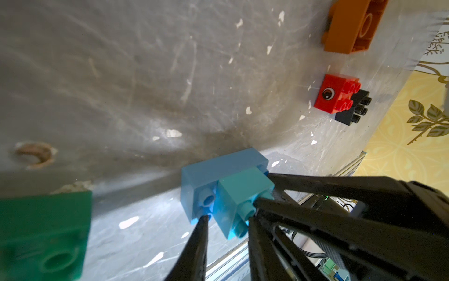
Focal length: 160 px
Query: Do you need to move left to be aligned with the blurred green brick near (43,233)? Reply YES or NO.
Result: YES
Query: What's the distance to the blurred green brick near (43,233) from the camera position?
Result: 0.056 m
